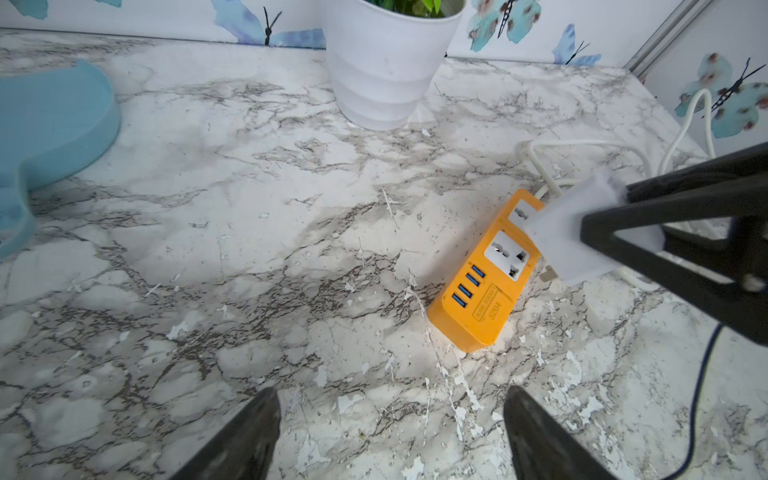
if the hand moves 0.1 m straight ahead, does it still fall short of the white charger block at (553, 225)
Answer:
No
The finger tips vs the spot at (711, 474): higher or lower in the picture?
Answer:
In the picture, the finger tips appear higher than the spot at (711, 474).
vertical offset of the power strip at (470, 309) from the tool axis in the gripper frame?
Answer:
The gripper should go 4.4 cm down.
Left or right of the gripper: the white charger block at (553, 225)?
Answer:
The answer is right.
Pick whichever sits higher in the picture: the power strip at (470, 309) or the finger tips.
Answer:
The power strip at (470, 309) is higher in the picture.
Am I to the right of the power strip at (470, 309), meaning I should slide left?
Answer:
No
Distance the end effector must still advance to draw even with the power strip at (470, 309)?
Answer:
9.9 cm more.
